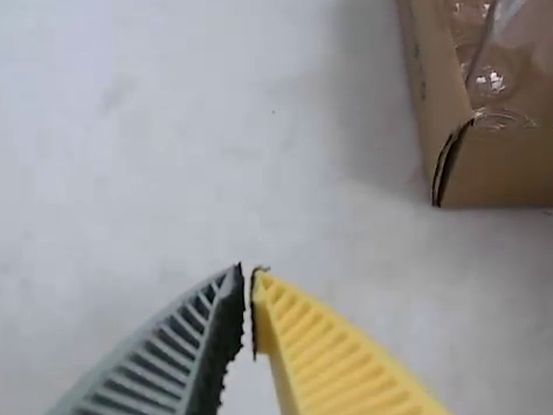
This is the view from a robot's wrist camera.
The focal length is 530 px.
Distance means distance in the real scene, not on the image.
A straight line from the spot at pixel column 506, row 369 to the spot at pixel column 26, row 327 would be 0.17 metres long.
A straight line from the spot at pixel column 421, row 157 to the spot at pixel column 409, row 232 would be 0.04 metres long.
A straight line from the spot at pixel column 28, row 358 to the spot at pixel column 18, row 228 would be 0.06 metres long.
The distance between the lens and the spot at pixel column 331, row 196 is 0.21 metres.
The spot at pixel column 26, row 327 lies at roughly 0.20 metres from the camera.
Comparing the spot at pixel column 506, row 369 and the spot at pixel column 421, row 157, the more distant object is the spot at pixel column 421, row 157.
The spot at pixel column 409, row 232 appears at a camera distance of 0.20 metres.
